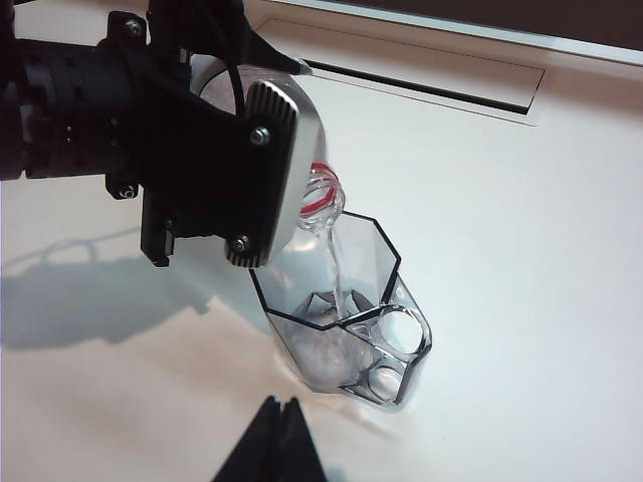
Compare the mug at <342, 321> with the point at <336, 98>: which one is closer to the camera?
The mug at <342, 321>

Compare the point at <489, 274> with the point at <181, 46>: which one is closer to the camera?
The point at <181, 46>

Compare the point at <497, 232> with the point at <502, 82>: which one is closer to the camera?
The point at <497, 232>

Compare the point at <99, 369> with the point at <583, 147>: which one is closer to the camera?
The point at <99, 369>

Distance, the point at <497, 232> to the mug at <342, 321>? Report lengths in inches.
Roughly 8.5 inches

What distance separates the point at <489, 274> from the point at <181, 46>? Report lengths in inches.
Roughly 10.6 inches

